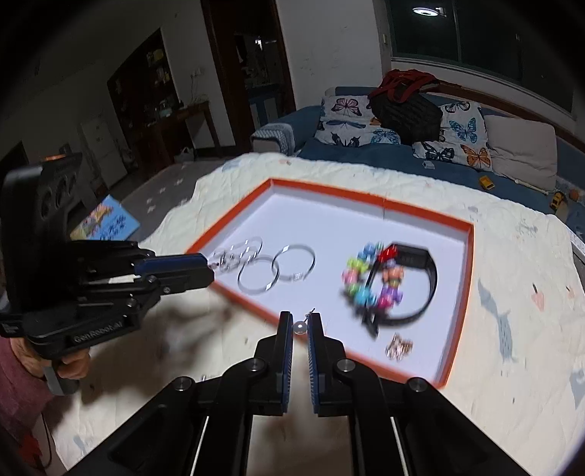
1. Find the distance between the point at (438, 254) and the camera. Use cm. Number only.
21.9
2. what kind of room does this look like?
a living room
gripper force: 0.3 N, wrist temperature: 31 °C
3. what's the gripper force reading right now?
the gripper force is 0.3 N.
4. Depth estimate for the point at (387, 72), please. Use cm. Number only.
146.4
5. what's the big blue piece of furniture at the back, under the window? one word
sofa
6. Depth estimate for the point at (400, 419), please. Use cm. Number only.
5.5
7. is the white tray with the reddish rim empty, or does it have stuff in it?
it has stuff in it
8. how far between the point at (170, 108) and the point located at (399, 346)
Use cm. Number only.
326.7
